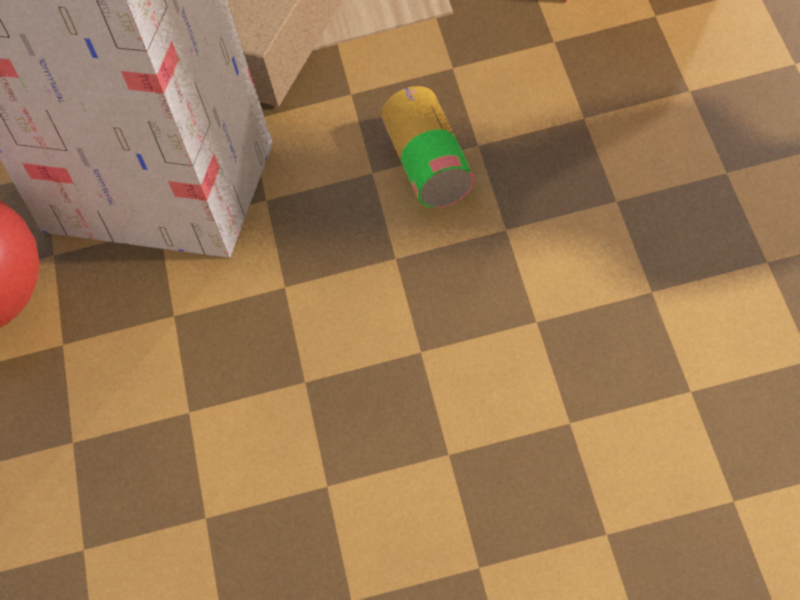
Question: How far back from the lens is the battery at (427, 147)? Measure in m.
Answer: 0.622 metres

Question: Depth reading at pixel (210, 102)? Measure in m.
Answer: 0.591 metres

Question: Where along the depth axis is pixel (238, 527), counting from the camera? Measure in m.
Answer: 0.564 metres

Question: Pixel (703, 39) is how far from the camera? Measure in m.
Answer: 0.669 metres

